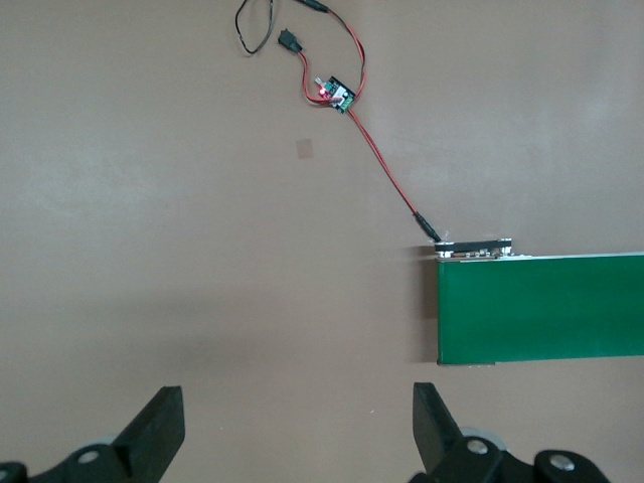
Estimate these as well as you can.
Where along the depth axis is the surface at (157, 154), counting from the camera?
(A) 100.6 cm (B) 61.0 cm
B
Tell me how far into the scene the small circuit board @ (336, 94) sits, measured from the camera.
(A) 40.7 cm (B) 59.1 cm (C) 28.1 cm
B
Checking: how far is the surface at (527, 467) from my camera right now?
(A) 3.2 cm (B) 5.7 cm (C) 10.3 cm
C
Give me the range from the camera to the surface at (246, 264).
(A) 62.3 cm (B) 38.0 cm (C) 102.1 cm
A
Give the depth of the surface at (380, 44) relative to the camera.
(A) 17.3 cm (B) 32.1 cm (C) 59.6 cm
C
